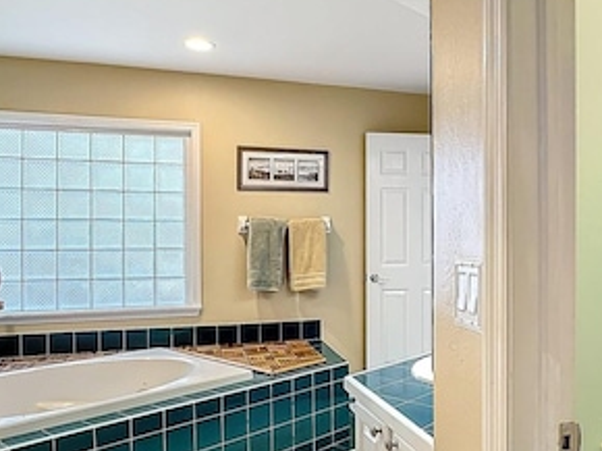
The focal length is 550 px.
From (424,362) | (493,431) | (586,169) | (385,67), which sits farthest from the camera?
(385,67)

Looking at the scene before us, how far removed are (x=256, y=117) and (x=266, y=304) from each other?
1.33m

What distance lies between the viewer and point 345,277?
4.19m

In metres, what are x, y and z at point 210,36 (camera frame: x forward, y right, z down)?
(3.29, -0.46, -1.05)

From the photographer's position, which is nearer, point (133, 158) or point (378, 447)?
point (378, 447)

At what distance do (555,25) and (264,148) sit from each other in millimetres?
3383

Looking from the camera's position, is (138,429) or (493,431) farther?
(138,429)

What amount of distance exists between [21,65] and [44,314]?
1.54 metres

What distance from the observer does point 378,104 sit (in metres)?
4.28

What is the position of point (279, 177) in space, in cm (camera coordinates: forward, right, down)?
(414, -11, -34)

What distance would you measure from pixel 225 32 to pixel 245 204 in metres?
1.29

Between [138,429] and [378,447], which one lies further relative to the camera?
[138,429]

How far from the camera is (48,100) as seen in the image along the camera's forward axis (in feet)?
12.7

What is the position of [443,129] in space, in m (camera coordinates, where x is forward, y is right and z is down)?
(1.03, 0.28, -0.18)

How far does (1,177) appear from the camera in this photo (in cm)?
388

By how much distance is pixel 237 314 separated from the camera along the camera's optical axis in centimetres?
405

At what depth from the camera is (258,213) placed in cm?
413

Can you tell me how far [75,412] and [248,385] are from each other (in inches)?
31.6

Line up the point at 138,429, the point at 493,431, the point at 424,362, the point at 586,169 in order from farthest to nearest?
1. the point at 138,429
2. the point at 424,362
3. the point at 586,169
4. the point at 493,431

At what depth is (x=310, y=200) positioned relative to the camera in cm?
418

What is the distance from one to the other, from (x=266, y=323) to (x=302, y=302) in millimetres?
286

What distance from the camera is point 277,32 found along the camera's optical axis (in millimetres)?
3159

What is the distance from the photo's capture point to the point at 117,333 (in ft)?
12.8
